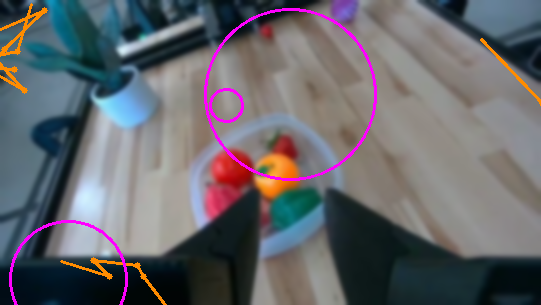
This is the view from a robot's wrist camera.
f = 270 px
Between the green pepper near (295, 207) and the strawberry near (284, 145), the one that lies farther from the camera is the strawberry.
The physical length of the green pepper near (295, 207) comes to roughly 5.7 cm.
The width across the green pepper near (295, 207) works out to 3.3 cm.
